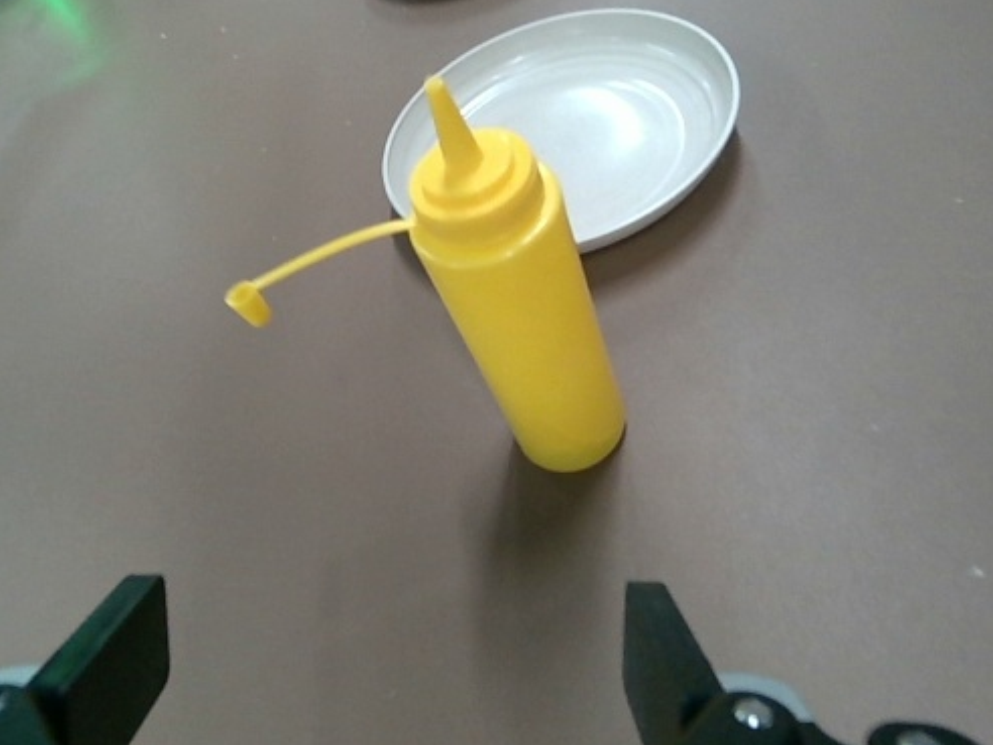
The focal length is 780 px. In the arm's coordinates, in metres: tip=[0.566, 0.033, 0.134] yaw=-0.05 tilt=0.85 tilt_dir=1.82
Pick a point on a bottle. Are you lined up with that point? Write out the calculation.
Bottle: pixel (493, 241)
Going straight down, the gripper lands at: (553, 726)
Error right in the image ≈ 0.024 m (measured parallel to the ground, though from here the point appears left of the landing spot)
Error up in the image ≈ 0.099 m
Image right, in the arm's axes = (cos(yaw), sin(yaw)) = (cos(-0.05), sin(-0.05)) = (0.999, -0.050)
Image up, in the arm's axes = (-sin(yaw), cos(yaw)) = (0.050, 0.999)
Move = error right × image right + error up × image up = 0.024 × (0.999, -0.050) + 0.099 × (0.050, 0.999) = (0.029, 0.098) m
Target = tip + move = (0.566, 0.033) + (0.029, 0.098) = (0.595, 0.131) m
Length of the move = √(0.029² + 0.098²) = 0.102 m
Lined up (within 0.02 m)? 0.102 ≥ 0.02, so no
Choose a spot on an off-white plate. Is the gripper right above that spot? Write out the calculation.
Off-white plate: pixel (622, 97)
Going straight down, the gripper lands at: (553, 726)
Error right in the image ≈ 0.072 m
Error up in the image ≈ 0.321 m
Image right, in the arm's axes = (cos(yaw), sin(yaw)) = (cos(-0.05), sin(-0.05)) = (0.999, -0.050)
Image up, in the arm's axes = (-sin(yaw), cos(yaw)) = (0.050, 0.999)
Move = error right × image right + error up × image up = 0.072 × (0.999, -0.050) + 0.321 × (0.050, 0.999) = (0.088, 0.317) m
Target = tip + move = (0.566, 0.033) + (0.088, 0.317) = (0.654, 0.350) m
Length of the move = √(0.088² + 0.317²) = 0.329 m
Lined up (within 0.02 m)? 0.329 ≥ 0.02, so no
